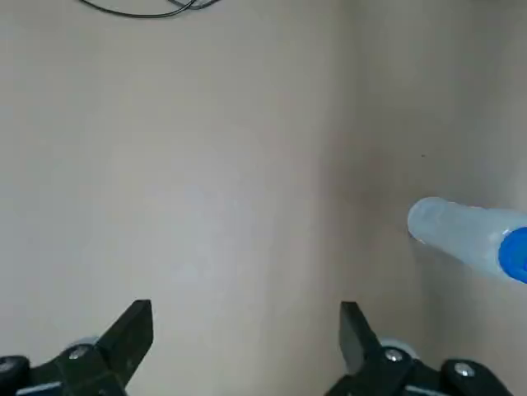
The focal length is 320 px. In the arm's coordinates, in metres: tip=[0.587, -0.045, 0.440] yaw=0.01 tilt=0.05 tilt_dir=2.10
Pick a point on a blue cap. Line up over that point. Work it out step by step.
Blue cap: at (513, 247)
Where the gripper would land: (270, 211)
Error right in the image ≈ 0.274 m
Error up in the image ≈ -0.018 m
Image right, in the arm's axes = (cos(yaw), sin(yaw)) = (cos(0.01), sin(0.01)) = (1.000, 0.010)
Image up, in the arm's axes = (-sin(yaw), cos(yaw)) = (-0.010, 1.000)
Move = error right × image right + error up × image up = 0.274 × (1.000, 0.010) + (-0.018) × (-0.010, 1.000) = (0.274, -0.015) m
Target = tip + move = (0.587, -0.045) + (0.274, -0.015) = (0.861, -0.060) m
Length of the move = √(0.274² + (-0.015)²) = 0.274 m
Already lined up (within 0.02 m)? 0.274 ≥ 0.02, so no
